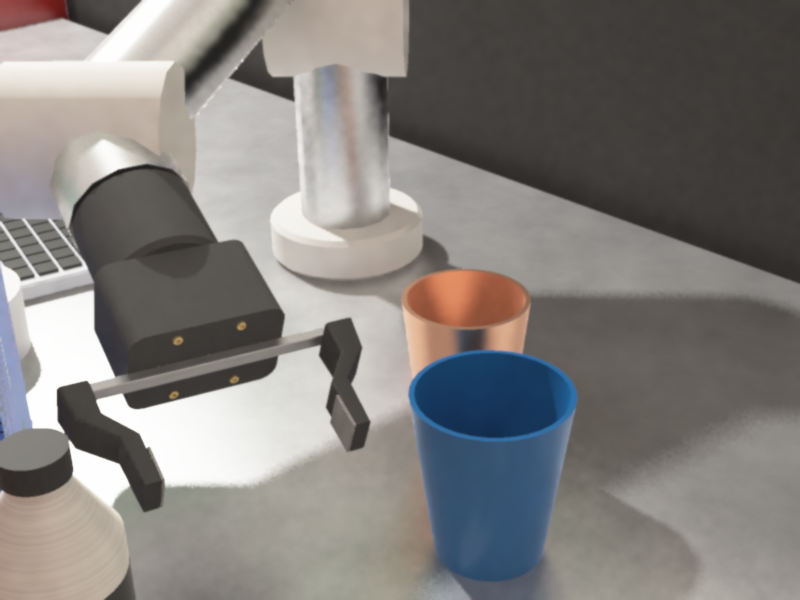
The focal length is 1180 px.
the spot at <63, 283> vs the cup at <491, 476> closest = cup at <491, 476>
line length the spot at <594, 83> to the cup at <491, 476> (cm) = 54.4
camera-to-spot at <432, 111> distance (cm) = 120.4
the spot at <161, 490> distance from lens (cm) = 54.7
lens-to-spot at <101, 159> distance (cm) = 65.9
real distance the spot at <161, 490> to the spot at <432, 111> (cm) = 72.9
